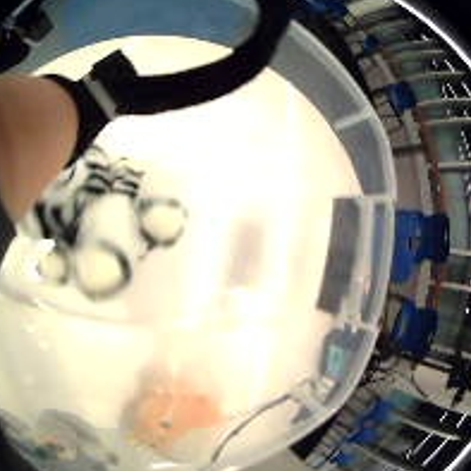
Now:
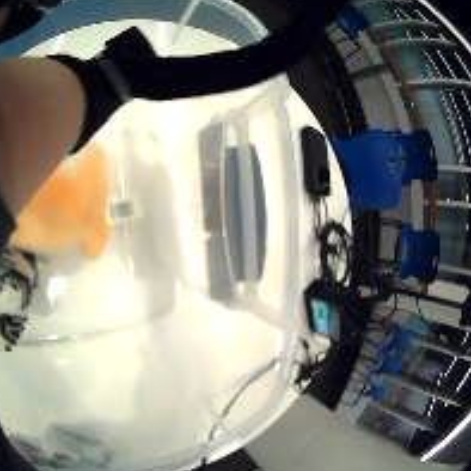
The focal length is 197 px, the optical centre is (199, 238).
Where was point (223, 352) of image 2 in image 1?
[261, 374]
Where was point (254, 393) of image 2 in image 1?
[263, 421]
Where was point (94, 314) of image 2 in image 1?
[180, 314]
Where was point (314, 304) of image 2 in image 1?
[331, 348]
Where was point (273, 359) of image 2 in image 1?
[289, 391]
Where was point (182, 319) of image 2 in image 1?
[247, 335]
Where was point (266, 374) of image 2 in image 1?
[279, 404]
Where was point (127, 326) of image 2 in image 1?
[204, 332]
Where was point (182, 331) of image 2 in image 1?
[243, 346]
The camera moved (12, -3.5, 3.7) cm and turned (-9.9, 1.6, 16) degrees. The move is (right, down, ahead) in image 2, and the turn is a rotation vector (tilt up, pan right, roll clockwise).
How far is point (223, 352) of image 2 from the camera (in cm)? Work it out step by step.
Match in image 1: (261, 374)
Lens distortion: too large to triangulate
Depth ≈ 29.0 cm
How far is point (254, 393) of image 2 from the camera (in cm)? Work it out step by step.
Match in image 1: (263, 421)
Lens distortion: too large to triangulate
Depth ≈ 34.0 cm
